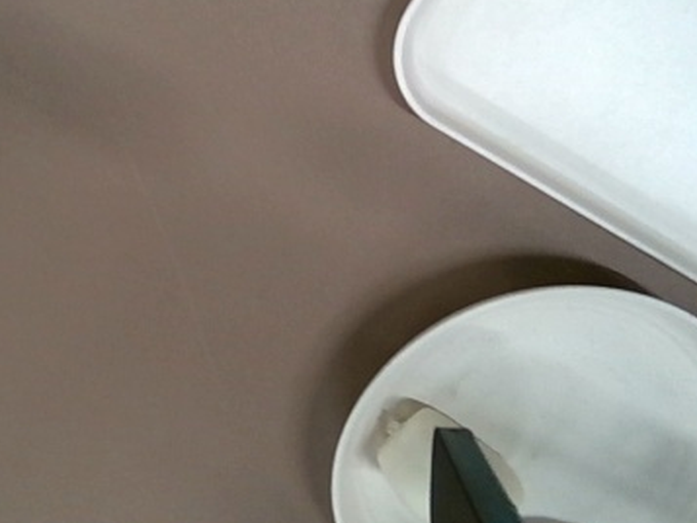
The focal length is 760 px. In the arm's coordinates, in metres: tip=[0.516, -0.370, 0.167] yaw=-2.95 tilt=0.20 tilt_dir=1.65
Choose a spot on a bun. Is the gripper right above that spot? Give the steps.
Bun: at (401, 436)
Where the gripper would land: (240, 213)
Error right in the image ≈ 0.072 m
Error up in the image ≈ -0.108 m
Image right, in the arm's axes = (cos(yaw), sin(yaw)) = (cos(-2.95), sin(-2.95)) = (-0.982, -0.190)
Image up, in the arm's axes = (-sin(yaw), cos(yaw)) = (0.190, -0.982)
Move = error right × image right + error up × image up = 0.072 × (-0.982, -0.190) + (-0.108) × (0.190, -0.982) = (-0.091, 0.092) m
Target = tip + move = (0.516, -0.370) + (-0.091, 0.092) = (0.425, -0.278) m
Length of the move = √((-0.091)² + 0.092²) = 0.129 m
Lined up (within 0.02 m)? 0.129 ≥ 0.02, so no
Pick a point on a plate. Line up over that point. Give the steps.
Plate: at (621, 434)
Where the gripper would land: (240, 213)
Error right in the image ≈ 0.180 m
Error up in the image ≈ -0.113 m
Image right, in the arm's axes = (cos(yaw), sin(yaw)) = (cos(-2.95), sin(-2.95)) = (-0.982, -0.190)
Image up, in the arm's axes = (-sin(yaw), cos(yaw)) = (0.190, -0.982)
Move = error right × image right + error up × image up = 0.180 × (-0.982, -0.190) + (-0.113) × (0.190, -0.982) = (-0.198, 0.077) m
Target = tip + move = (0.516, -0.370) + (-0.198, 0.077) = (0.318, -0.293) m
Length of the move = √((-0.198)² + 0.077²) = 0.212 m
Lined up before the move (within 0.02 m)? 0.212 ≥ 0.02, so no
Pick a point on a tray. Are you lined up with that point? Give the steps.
Tray: at (641, 41)
Where the gripper would land: (240, 213)
Error right in the image ≈ 0.164 m
Error up in the image ≈ 0.072 m
Image right, in the arm's axes = (cos(yaw), sin(yaw)) = (cos(-2.95), sin(-2.95)) = (-0.982, -0.190)
Image up, in the arm's axes = (-sin(yaw), cos(yaw)) = (0.190, -0.982)
Move = error right × image right + error up × image up = 0.164 × (-0.982, -0.190) + 0.072 × (0.190, -0.982) = (-0.147, -0.102) m
Target = tip + move = (0.516, -0.370) + (-0.147, -0.102) = (0.369, -0.472) m
Length of the move = √((-0.147)² + (-0.102)²) = 0.179 m
Lined up (within 0.02 m)? 0.179 ≥ 0.02, so no
